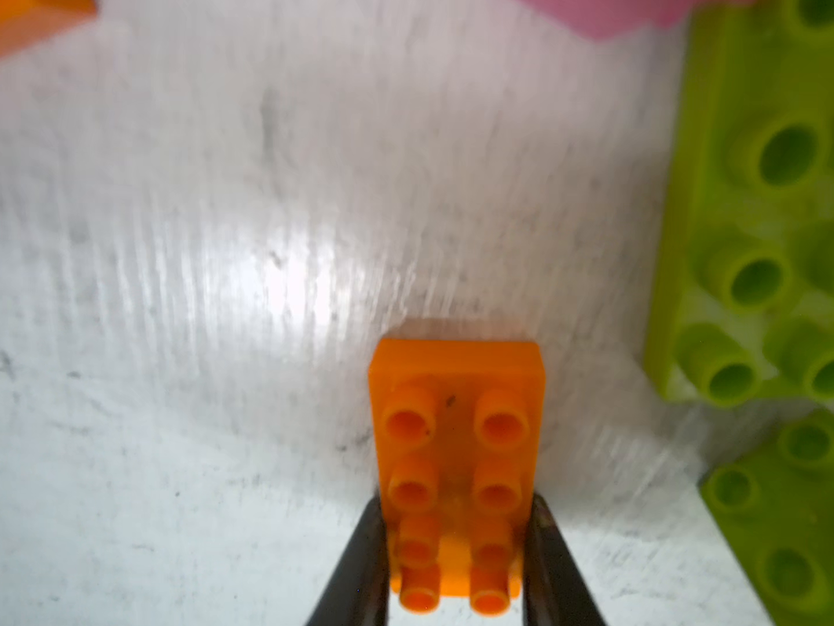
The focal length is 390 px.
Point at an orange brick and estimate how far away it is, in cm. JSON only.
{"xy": [456, 395], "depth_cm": 7.3}
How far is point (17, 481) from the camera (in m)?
0.096
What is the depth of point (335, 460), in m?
0.094
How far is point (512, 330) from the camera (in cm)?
8.0
